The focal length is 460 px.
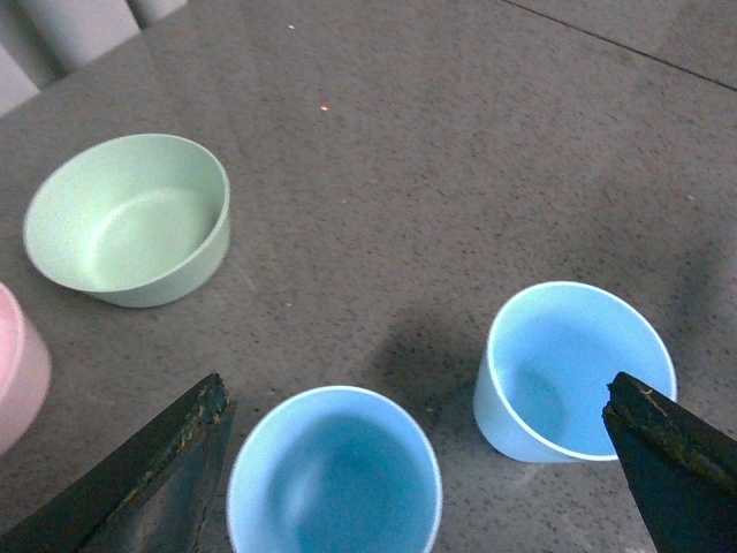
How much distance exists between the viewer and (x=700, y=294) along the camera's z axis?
29.1 centimetres

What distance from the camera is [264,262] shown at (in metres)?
0.30

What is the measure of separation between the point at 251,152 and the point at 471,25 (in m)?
0.24

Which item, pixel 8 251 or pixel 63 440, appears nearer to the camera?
pixel 63 440

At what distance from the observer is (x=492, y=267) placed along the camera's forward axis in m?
0.30

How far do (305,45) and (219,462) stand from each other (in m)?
0.40

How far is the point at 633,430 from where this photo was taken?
0.09 metres

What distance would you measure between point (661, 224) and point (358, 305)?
0.22 metres

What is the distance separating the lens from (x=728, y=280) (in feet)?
0.97

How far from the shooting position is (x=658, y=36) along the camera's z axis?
1.373 ft

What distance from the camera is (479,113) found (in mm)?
369

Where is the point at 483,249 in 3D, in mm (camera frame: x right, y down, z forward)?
(77, -23, 307)

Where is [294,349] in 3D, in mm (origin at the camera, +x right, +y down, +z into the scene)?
(-44, 39, 273)

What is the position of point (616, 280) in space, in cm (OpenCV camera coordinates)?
(16.1, -0.2, 29.6)

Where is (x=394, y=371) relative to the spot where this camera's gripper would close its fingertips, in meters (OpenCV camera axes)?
(0.006, 0.030, 0.164)

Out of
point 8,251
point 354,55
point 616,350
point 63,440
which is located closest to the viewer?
point 616,350

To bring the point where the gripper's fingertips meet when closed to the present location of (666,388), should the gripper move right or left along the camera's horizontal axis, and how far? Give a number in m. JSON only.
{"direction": "right", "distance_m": 0.107}

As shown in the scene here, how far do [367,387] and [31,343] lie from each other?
0.18m

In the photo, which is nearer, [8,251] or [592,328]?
[592,328]

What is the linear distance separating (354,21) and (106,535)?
0.46 meters

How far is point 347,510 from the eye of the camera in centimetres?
23.1

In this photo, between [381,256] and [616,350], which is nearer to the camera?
[616,350]

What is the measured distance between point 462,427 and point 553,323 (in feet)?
0.25

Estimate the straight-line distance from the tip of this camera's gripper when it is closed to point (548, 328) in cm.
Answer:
14.8

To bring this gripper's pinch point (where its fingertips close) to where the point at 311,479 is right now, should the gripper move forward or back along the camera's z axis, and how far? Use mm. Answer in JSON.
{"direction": "forward", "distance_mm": 135}

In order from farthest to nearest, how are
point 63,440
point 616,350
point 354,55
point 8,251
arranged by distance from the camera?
point 354,55 → point 8,251 → point 63,440 → point 616,350

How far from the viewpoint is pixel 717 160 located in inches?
13.63
